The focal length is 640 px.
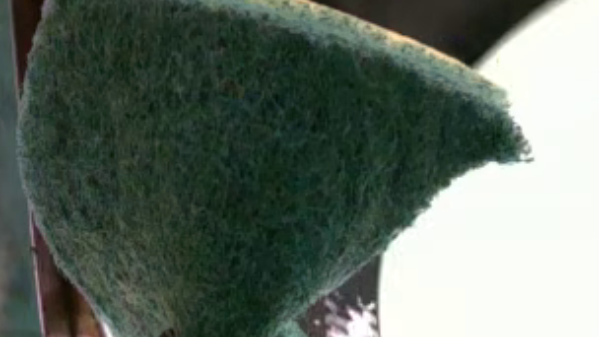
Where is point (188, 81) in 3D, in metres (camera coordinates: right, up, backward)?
(-0.014, 0.011, -0.080)

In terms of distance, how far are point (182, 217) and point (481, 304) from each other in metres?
0.149

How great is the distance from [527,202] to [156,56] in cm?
14.9

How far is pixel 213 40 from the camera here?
7.8cm

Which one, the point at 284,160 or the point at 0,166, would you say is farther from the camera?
the point at 0,166

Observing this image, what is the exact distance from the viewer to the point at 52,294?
199mm

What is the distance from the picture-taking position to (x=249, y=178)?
8.1 centimetres

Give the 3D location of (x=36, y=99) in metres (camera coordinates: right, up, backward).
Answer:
(-0.038, 0.010, -0.088)

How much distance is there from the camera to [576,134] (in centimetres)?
19.6

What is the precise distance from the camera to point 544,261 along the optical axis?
20.6 centimetres

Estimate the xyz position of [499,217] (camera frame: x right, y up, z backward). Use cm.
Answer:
(5.9, -1.5, -20.2)

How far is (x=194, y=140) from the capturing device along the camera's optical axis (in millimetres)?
81

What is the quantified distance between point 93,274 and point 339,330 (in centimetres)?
12.9

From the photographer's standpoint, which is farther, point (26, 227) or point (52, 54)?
point (26, 227)

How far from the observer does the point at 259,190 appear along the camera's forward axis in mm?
81

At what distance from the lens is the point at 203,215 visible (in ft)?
0.271

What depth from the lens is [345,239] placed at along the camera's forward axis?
0.279 ft

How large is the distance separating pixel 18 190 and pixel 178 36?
13.9 cm

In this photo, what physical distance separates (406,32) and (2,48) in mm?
120

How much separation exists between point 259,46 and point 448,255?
0.466 ft
